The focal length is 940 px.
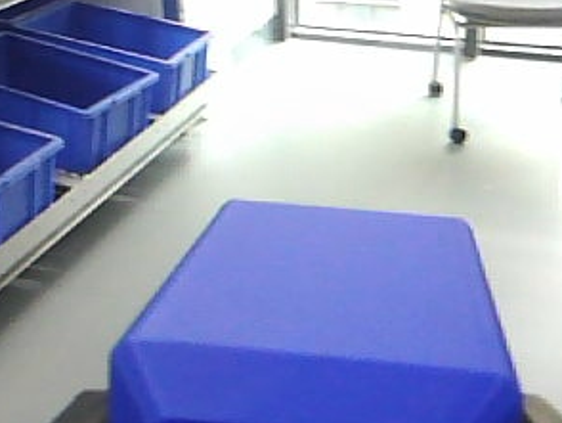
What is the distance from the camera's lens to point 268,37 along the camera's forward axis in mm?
4059

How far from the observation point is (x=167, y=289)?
0.402 ft

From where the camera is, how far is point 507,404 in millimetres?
102

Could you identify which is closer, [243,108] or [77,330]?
[77,330]

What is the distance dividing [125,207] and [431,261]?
249.4cm

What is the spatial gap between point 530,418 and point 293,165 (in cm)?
275.8

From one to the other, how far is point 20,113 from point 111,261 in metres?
0.406

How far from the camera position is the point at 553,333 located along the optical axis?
2009 millimetres

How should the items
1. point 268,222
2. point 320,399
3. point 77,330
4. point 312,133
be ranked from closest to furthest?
point 320,399, point 268,222, point 77,330, point 312,133

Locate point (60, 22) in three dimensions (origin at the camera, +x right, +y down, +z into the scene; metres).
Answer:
(-0.626, -0.538, 2.740)

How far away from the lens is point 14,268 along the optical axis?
1961mm

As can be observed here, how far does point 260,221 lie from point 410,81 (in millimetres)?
3434

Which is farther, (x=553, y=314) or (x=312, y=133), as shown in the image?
(x=312, y=133)

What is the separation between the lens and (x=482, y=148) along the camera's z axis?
9.635ft

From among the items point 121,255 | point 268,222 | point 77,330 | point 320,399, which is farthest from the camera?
point 121,255

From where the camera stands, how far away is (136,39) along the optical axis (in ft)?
9.082

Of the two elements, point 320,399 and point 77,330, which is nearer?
point 320,399

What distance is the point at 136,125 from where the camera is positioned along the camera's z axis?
2444mm

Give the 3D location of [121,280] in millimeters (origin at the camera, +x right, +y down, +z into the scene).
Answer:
(-372, 162, 2233)

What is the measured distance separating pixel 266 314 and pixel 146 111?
2421 mm

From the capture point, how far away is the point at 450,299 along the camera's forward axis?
121mm

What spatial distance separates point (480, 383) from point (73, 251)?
2332mm

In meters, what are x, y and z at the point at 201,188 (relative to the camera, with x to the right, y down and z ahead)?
(-0.225, -0.065, 2.707)
